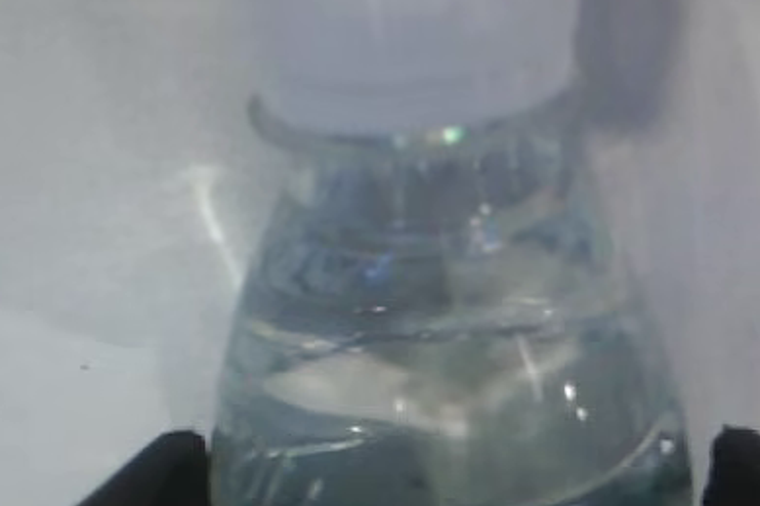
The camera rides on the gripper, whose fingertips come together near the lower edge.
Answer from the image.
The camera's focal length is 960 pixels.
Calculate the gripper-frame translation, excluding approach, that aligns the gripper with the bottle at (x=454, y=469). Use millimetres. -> 1 millimetre to the left, 9 millimetres up
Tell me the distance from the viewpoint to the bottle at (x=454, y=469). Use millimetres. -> 111 millimetres
